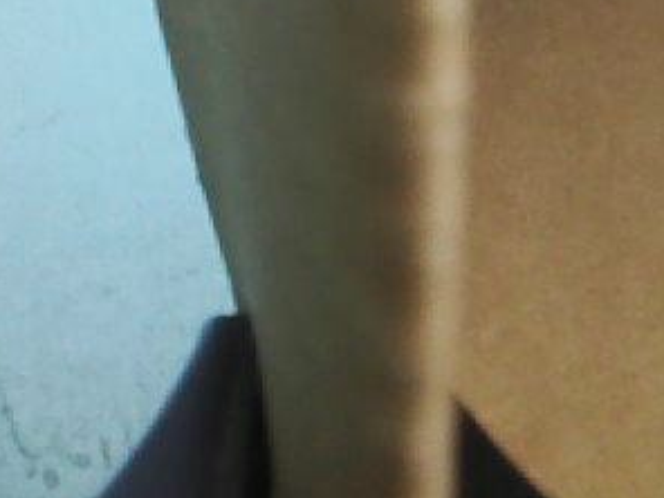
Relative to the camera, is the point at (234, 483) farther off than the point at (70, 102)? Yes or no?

no

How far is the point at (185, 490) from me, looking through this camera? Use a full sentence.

By my estimate, the point at (185, 490) is 8.5cm from the camera.

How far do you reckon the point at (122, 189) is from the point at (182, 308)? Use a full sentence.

The estimated distance from the point at (182, 308) to the point at (122, 189) is 5.6cm.

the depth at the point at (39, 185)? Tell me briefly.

From the lens, the point at (39, 185) is about 43.6cm away.

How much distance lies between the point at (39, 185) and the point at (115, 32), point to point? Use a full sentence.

The distance separating the point at (39, 185) and the point at (115, 32) is roughly 8.3cm.

